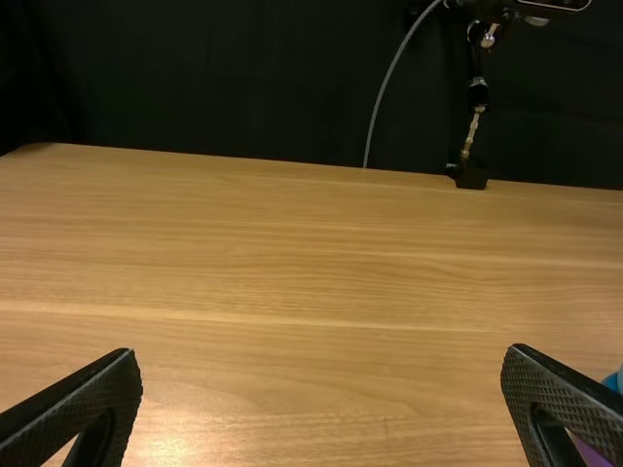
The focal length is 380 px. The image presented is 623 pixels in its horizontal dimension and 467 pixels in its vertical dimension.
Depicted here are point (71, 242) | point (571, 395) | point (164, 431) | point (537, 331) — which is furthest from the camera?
point (71, 242)

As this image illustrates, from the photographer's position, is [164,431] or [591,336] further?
[591,336]

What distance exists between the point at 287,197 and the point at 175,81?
0.323 m

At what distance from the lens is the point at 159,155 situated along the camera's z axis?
58.0 cm

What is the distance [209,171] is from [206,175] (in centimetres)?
1.3

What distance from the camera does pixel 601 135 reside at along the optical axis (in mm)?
716

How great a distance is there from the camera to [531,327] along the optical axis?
1.088ft

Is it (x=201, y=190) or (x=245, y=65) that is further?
(x=245, y=65)

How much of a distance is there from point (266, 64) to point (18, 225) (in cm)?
43.1

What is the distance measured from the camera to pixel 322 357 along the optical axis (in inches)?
11.08

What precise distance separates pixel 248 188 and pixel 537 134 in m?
0.564

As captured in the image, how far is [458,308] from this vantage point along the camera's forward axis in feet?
1.128

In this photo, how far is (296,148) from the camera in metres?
0.709

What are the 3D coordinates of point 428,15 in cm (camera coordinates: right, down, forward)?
(18.1, -34.4, 60.0)

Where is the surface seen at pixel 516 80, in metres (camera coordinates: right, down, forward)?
(0.358, -0.269, 0.670)

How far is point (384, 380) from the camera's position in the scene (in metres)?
0.269

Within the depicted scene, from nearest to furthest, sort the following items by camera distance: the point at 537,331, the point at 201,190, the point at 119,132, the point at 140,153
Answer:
the point at 537,331 < the point at 201,190 < the point at 140,153 < the point at 119,132

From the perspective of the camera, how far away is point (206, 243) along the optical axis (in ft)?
1.289

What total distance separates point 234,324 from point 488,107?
0.503 m

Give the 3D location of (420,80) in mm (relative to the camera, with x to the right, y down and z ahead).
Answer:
(180, -259, 649)

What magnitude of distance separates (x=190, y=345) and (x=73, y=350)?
7.9cm

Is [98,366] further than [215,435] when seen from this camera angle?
No

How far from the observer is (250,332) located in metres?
0.296
